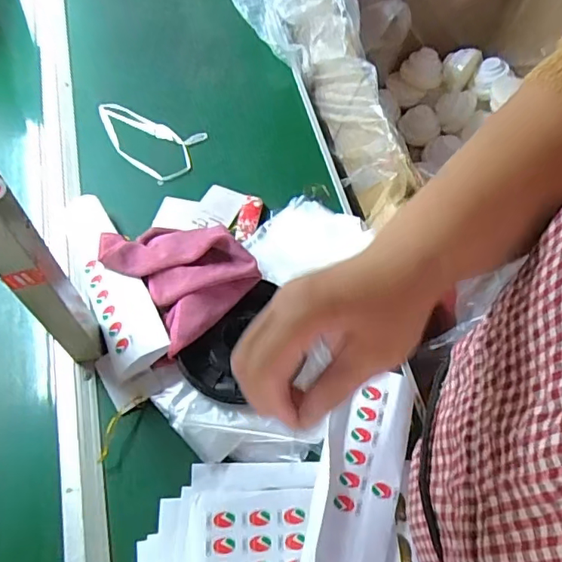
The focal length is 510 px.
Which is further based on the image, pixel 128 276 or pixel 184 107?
pixel 184 107

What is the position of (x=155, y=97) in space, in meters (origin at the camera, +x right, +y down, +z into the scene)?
(-0.182, -0.266, 0.772)

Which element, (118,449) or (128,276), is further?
(128,276)

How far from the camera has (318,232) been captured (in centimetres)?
63.0

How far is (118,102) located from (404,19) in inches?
21.61

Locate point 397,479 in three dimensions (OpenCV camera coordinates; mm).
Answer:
(112, 192, 476)

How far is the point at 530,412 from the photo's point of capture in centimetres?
25.2

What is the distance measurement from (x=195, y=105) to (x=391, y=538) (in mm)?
622

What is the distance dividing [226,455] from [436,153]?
766mm

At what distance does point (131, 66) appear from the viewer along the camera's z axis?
2.669ft

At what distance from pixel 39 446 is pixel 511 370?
18.73 inches

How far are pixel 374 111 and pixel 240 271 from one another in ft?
0.900

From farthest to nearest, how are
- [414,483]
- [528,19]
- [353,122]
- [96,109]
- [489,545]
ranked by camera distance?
[528,19]
[96,109]
[353,122]
[414,483]
[489,545]

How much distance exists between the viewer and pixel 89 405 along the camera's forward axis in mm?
518

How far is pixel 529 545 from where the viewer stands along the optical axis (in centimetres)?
23.9

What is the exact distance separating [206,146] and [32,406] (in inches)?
16.17

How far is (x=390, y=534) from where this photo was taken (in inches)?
17.94

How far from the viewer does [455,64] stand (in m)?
1.054

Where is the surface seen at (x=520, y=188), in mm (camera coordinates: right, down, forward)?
(140, -54, 299)

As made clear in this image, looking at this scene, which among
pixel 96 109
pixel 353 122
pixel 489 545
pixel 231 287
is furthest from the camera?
pixel 96 109

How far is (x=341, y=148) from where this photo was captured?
73.6 cm

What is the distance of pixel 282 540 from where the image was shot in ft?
1.500

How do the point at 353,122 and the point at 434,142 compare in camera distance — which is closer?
the point at 353,122
